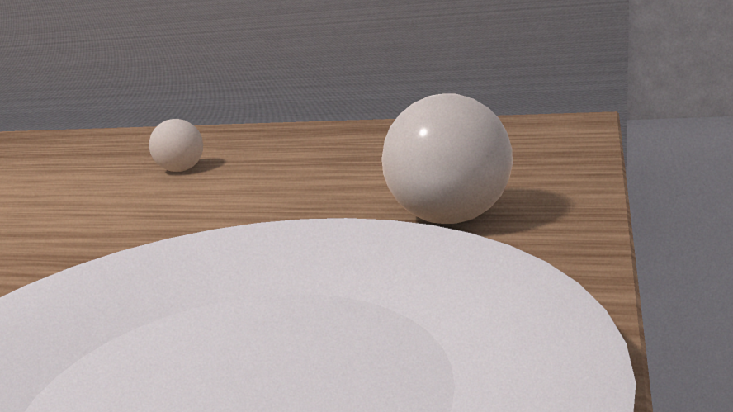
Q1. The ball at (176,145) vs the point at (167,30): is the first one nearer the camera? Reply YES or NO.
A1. YES

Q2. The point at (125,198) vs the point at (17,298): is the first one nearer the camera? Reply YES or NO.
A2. NO

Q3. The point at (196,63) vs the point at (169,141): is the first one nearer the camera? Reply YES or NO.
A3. NO

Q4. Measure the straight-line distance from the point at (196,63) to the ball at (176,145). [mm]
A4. I get 288 mm.

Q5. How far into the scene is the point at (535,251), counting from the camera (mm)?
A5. Roughly 367 mm from the viewpoint.

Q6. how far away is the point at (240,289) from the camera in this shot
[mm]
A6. Estimated at 346 mm.

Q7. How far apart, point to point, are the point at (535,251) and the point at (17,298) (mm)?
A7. About 240 mm.

